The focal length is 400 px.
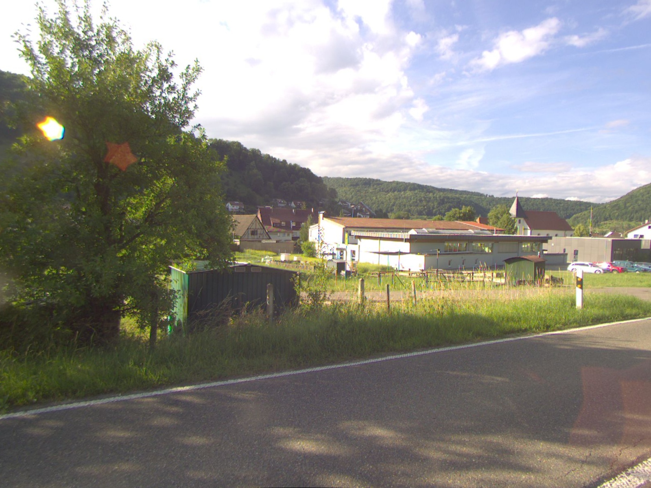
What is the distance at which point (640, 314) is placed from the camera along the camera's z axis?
32.3ft

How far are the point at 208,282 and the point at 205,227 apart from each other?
259cm

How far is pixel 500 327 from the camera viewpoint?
747 cm

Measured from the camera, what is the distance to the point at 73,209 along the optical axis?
18.1 feet

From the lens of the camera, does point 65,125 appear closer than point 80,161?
Yes

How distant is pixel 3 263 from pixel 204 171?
3128mm

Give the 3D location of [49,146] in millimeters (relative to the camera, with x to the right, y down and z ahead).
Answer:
(-4093, -1386, 5731)

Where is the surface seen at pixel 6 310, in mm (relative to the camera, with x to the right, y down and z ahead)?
(-4782, 956, 5741)

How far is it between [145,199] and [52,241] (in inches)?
85.4

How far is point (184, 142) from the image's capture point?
694cm

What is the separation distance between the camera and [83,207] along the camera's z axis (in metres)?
5.83

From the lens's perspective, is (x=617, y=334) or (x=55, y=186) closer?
(x=55, y=186)

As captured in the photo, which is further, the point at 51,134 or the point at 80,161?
the point at 80,161

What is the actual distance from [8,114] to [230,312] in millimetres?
4372

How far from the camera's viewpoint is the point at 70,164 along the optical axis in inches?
231

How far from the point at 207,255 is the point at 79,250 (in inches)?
66.7

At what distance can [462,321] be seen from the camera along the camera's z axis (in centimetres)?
740

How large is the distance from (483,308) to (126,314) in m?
6.72

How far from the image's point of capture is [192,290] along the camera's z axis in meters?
7.84

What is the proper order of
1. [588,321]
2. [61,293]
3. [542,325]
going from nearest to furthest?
[61,293] < [542,325] < [588,321]

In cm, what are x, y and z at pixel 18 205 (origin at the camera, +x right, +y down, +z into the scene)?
(-455, -55, 570)

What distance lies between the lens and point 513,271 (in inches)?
1047

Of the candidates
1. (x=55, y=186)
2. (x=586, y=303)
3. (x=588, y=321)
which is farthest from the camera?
(x=586, y=303)
